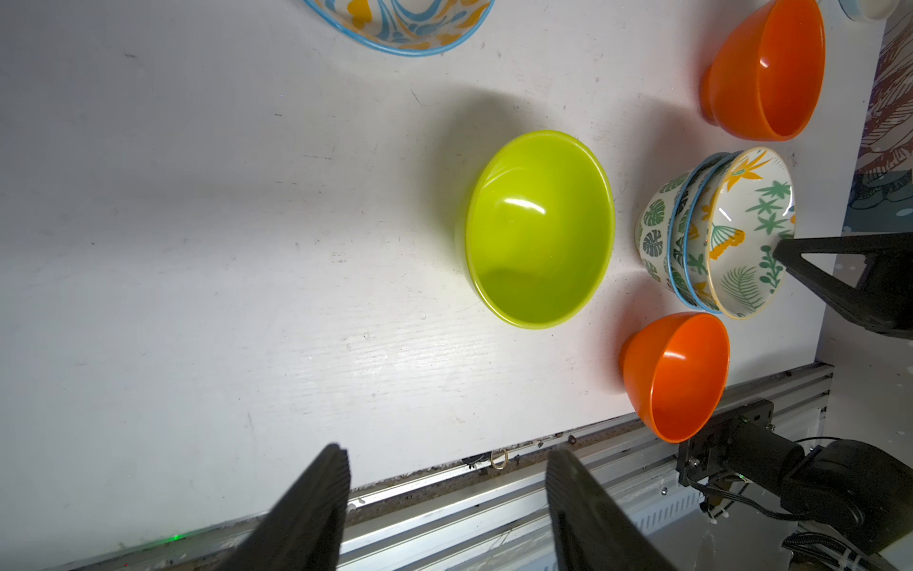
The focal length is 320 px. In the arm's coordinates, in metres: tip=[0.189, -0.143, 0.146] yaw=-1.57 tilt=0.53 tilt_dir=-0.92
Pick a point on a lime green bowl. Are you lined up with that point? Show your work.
Lime green bowl: pixel (540, 217)
Where the gripper would land: (365, 329)
Offset right in the image ~ 0.125 m
Offset up in the image ~ 0.070 m
Image right, in the arm's axes = (cos(yaw), sin(yaw)) = (cos(-1.57), sin(-1.57)) = (0.001, -1.000)
Image up, in the arm's axes = (-sin(yaw), cos(yaw)) = (1.000, 0.001)
Move = offset right * image right + offset up * image up = 0.125 * (0.001, -1.000) + 0.070 * (1.000, 0.001) = (0.070, -0.125) m
Target = tip + move = (0.189, -0.143) + (0.070, -0.125) = (0.259, -0.268) m
Length of the move = sqrt(0.070**2 + (-0.125)**2) = 0.143 m
Lined up (within 0.02 m)? 0.143 >= 0.02, so no
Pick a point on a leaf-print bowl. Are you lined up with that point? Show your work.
Leaf-print bowl: pixel (397, 26)
Where the gripper would land: (365, 329)
Offset right in the image ~ 0.024 m
Offset up in the image ~ 0.172 m
Image right, in the arm's axes = (cos(yaw), sin(yaw)) = (cos(-1.57), sin(-1.57)) = (0.001, -1.000)
Image up, in the arm's axes = (-sin(yaw), cos(yaw)) = (1.000, 0.001)
Move = offset right * image right + offset up * image up = 0.024 * (0.001, -1.000) + 0.172 * (1.000, 0.001) = (0.172, -0.024) m
Target = tip + move = (0.189, -0.143) + (0.172, -0.024) = (0.361, -0.167) m
Length of the move = sqrt(0.172**2 + (-0.024)**2) = 0.174 m
Lined up (within 0.02 m)? 0.174 >= 0.02, so no
